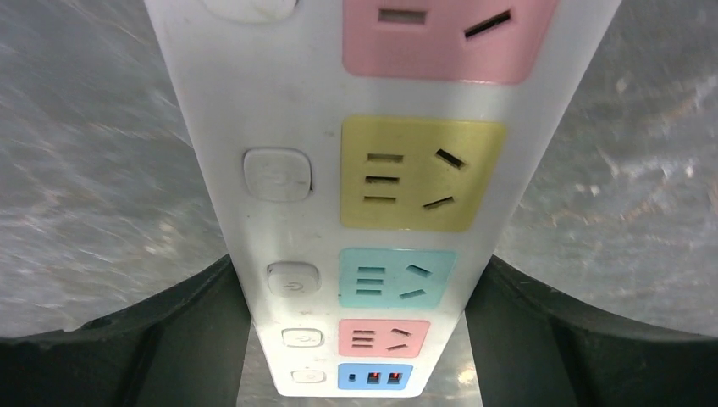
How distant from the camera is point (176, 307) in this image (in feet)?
0.27

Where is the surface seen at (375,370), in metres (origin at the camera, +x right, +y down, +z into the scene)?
(0.005, 0.075, 0.165)

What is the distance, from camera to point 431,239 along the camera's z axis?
96 millimetres

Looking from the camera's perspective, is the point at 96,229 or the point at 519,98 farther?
the point at 96,229

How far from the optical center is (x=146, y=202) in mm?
131

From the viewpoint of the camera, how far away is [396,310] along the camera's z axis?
124 millimetres

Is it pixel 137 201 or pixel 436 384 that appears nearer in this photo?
pixel 137 201

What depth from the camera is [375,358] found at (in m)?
0.15

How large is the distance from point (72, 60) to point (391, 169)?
0.09 m

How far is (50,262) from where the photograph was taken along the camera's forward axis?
0.15 meters

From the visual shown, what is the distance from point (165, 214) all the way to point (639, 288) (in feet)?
0.74

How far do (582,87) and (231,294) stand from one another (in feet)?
0.39

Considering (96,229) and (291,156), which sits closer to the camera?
(291,156)

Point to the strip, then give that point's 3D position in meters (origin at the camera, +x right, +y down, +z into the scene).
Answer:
(279,103), at (-0.016, -0.019, 0.068)

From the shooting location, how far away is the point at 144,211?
134 millimetres

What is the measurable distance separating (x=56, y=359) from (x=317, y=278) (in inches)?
2.63

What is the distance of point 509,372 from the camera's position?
0.10 m

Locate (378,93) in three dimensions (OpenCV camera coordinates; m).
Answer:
(0.002, -0.020, 0.067)
